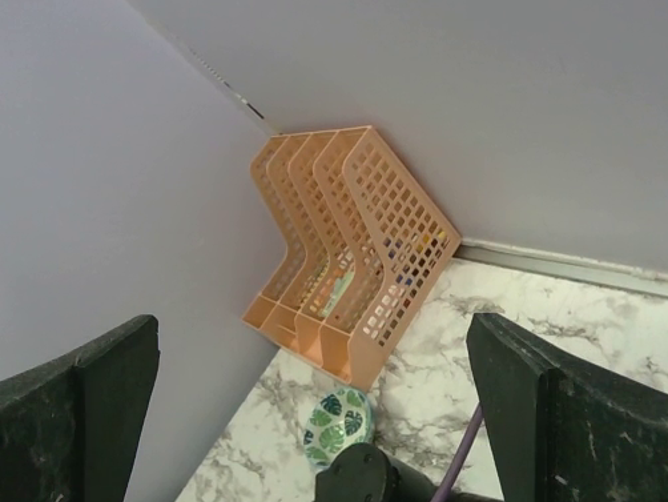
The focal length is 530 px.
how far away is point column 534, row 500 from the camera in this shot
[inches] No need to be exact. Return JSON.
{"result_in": 4}
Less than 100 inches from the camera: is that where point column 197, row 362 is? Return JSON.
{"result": true}
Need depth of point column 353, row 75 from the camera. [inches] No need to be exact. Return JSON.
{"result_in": 28}
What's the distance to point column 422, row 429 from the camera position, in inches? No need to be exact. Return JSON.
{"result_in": 29}
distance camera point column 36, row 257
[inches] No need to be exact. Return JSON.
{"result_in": 33}
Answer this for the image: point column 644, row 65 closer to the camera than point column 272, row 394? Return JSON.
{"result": true}
